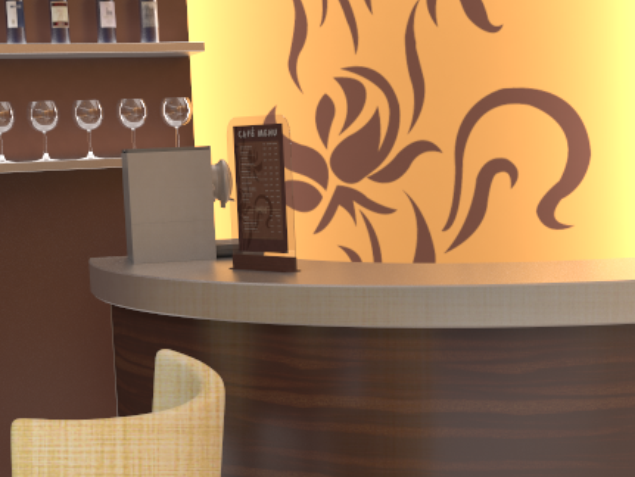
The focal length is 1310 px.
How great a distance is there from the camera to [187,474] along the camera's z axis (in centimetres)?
229

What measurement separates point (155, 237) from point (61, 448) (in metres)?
1.85

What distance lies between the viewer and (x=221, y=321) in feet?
11.1

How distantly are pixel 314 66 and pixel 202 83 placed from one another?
0.52 meters

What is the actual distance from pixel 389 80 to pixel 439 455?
331 cm

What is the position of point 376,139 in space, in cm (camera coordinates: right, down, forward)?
(28, -46, 614)

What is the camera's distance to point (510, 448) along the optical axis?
9.95 ft

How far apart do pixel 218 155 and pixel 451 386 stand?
3173mm

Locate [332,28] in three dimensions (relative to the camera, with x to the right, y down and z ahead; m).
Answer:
(0.07, -0.97, 6.08)

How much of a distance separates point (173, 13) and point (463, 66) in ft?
5.25

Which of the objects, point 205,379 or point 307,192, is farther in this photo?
point 307,192

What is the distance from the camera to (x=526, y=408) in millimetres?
3017

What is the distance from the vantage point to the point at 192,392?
260cm

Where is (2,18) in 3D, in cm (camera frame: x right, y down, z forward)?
(-118, -82, 495)

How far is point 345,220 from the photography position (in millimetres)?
6150

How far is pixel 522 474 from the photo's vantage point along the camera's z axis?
9.95ft

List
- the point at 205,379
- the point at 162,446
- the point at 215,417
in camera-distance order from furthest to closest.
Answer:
the point at 205,379, the point at 215,417, the point at 162,446

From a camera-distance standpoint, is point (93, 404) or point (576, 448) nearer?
point (576, 448)

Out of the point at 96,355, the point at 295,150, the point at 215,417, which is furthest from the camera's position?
the point at 295,150

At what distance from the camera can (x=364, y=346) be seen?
10.3 ft

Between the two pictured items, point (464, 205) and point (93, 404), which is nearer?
point (93, 404)

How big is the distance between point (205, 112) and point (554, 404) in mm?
3341

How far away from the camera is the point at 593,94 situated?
6.28 meters
